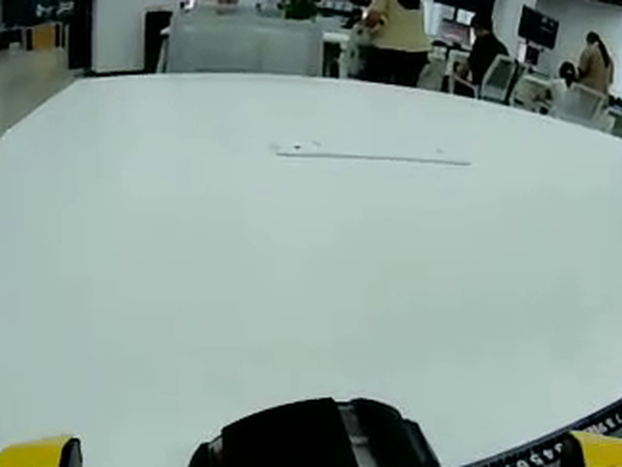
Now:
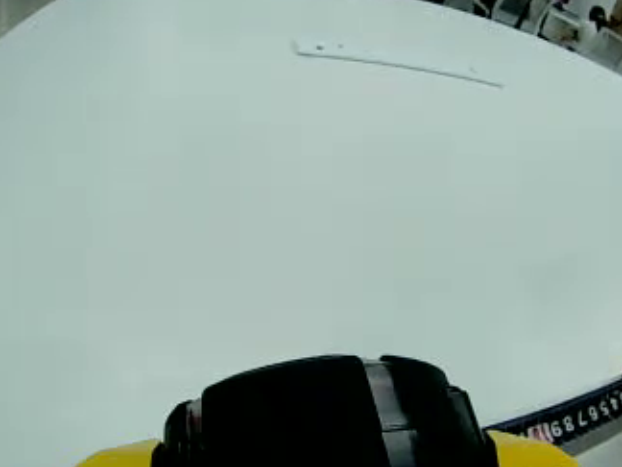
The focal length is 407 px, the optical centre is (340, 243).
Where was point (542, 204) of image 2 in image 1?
[512, 267]
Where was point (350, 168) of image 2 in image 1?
[334, 254]
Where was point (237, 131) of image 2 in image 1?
[232, 228]
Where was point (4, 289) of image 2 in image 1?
[35, 365]
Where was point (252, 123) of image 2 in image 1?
[245, 220]
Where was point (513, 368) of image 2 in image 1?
[490, 411]
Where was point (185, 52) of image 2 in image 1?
[179, 154]
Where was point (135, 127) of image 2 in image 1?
[141, 226]
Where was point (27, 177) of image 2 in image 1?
[47, 269]
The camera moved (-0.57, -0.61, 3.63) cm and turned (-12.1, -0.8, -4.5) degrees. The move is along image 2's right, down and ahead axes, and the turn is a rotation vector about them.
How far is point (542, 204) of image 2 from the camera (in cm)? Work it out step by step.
Same point in image 1: (512, 267)
Lens distortion: too large to triangulate
Estimated depth ≈ 31.2 cm
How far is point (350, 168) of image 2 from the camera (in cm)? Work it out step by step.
Same point in image 1: (334, 254)
Lens distortion: small
Without the rotation = (334, 254) rotated by (12.1, 0.8, 4.5) degrees = (342, 167)
Disparity in x = 342 − 350 = -8 px, too small to triangulate
Estimated depth ≈ 28.7 cm
